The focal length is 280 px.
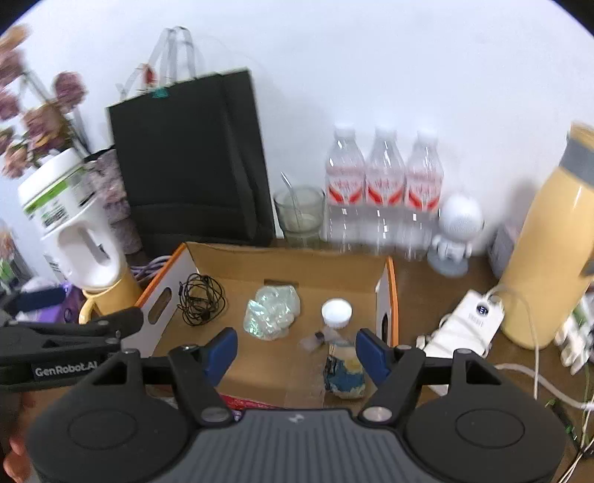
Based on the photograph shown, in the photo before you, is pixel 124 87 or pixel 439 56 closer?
pixel 439 56

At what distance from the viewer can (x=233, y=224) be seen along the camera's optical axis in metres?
0.42

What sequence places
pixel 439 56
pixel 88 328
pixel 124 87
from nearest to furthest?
1. pixel 88 328
2. pixel 439 56
3. pixel 124 87

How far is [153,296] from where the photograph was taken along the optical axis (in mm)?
355

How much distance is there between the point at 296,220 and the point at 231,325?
0.652ft

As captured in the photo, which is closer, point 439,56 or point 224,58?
point 439,56

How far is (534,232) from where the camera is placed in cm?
25.7

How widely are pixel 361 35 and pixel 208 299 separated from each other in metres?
0.47

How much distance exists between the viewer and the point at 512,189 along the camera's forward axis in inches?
14.62

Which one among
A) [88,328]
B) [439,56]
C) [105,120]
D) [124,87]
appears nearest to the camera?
[88,328]

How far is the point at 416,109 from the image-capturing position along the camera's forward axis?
342mm

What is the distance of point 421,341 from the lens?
1.026 ft

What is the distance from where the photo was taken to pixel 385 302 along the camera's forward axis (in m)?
0.35

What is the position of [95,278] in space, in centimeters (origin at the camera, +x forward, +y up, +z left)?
(34.6, -1.6, 31.5)

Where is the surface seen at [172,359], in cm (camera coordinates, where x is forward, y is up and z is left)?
(8.1, -3.0, 4.1)

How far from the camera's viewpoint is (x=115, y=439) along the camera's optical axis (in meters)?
0.04

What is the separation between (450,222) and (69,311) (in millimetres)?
658

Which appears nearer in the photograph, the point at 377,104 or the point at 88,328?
the point at 88,328

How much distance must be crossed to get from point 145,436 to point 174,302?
15.47 inches

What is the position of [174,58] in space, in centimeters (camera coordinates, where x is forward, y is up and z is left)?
(34.2, 36.4, 21.5)

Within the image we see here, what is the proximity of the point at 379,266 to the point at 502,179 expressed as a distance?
28.5cm

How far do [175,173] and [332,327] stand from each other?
1.097 feet

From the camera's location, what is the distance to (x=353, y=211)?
1.419ft
